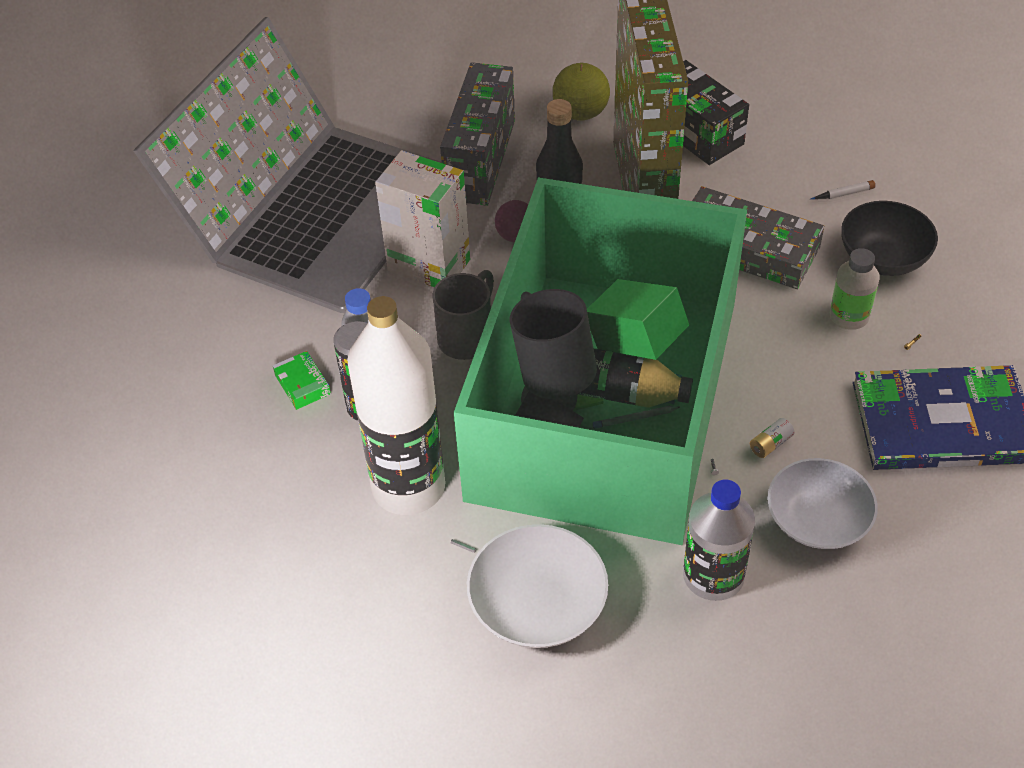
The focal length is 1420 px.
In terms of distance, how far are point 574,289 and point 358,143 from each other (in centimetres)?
41.8

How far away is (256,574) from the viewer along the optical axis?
1.608m

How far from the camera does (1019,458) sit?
166.5cm

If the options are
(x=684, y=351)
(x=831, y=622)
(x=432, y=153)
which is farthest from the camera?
(x=432, y=153)

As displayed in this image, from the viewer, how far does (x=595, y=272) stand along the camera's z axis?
6.073ft

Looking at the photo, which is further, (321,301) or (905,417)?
(321,301)

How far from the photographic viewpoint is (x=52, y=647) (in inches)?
61.30

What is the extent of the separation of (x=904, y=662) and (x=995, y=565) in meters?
0.170

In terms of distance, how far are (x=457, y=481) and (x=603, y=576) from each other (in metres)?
0.231

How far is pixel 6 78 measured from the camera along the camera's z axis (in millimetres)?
2188

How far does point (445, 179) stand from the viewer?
1.776 metres

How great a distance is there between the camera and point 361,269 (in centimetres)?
189.0

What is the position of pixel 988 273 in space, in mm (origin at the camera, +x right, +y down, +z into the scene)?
(627, -145, 1868)

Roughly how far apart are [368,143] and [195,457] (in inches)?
22.68

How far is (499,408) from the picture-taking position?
1728 millimetres

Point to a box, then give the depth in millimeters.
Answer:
[637,318], 1603 millimeters

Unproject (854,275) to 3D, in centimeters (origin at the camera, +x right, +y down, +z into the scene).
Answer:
(42.3, -13.4, 175.3)

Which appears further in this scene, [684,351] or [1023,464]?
[684,351]
